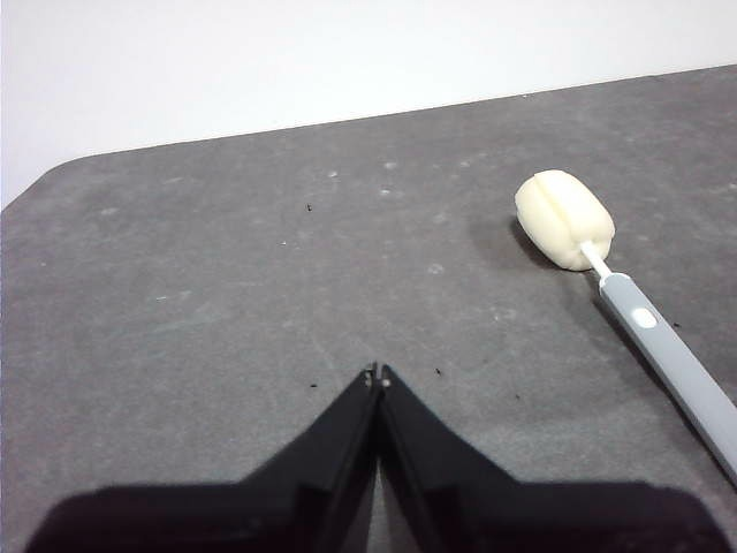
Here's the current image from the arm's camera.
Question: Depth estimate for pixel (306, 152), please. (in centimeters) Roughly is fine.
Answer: 64

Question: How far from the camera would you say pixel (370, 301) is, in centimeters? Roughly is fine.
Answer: 36

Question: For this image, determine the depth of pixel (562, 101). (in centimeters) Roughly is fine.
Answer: 70

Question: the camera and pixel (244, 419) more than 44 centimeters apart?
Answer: No

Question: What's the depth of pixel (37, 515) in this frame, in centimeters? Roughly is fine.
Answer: 24

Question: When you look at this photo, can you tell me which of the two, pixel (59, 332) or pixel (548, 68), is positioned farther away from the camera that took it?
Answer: pixel (548, 68)

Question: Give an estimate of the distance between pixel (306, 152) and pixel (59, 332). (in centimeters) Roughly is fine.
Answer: 36

